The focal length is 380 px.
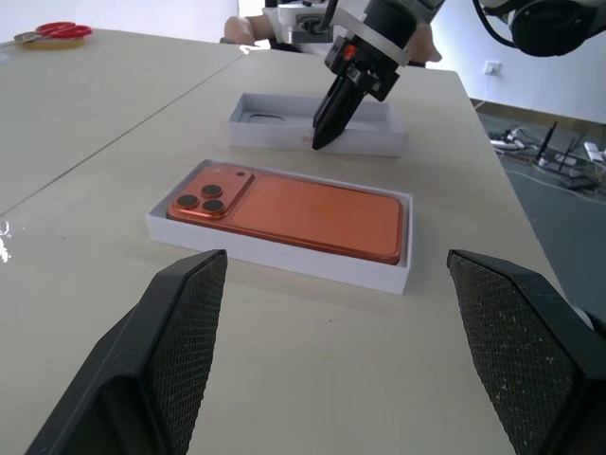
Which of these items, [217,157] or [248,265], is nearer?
[248,265]

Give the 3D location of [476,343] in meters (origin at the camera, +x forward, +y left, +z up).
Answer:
(0.088, -0.041, -0.027)

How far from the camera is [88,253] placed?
243mm

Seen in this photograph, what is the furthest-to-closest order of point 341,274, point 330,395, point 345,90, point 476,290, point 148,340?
point 345,90 → point 341,274 → point 330,395 → point 476,290 → point 148,340

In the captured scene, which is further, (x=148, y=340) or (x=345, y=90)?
(x=345, y=90)

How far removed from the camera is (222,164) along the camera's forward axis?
308 mm

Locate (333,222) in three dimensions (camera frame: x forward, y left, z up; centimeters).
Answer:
(25.5, -1.9, 0.5)

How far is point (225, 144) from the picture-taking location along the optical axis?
39.0 cm

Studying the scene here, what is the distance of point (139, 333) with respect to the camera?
63mm

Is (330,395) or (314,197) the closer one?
(330,395)

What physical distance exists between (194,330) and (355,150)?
13.22 inches

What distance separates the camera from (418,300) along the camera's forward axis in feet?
0.746

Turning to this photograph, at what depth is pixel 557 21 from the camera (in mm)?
287

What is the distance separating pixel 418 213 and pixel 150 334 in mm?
272

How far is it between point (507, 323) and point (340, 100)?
309 millimetres

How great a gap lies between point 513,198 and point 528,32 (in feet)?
0.447

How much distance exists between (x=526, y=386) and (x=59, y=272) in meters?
0.251

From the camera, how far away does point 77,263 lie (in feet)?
0.770

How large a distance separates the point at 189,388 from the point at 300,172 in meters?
0.291

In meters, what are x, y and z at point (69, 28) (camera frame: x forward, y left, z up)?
(0.692, 0.448, 0.381)

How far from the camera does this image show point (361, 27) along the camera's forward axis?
30.9cm

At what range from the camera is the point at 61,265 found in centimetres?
23.2

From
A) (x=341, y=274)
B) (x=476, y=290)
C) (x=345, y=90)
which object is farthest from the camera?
(x=345, y=90)
